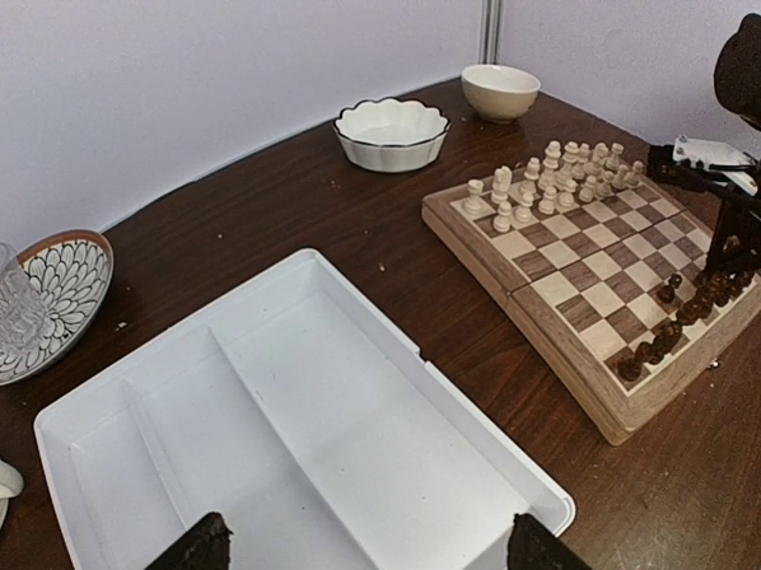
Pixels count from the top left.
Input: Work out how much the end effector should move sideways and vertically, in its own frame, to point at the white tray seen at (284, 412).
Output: 61 millimetres to the left, then 97 millimetres down
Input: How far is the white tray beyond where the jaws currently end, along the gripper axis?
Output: 179 millimetres
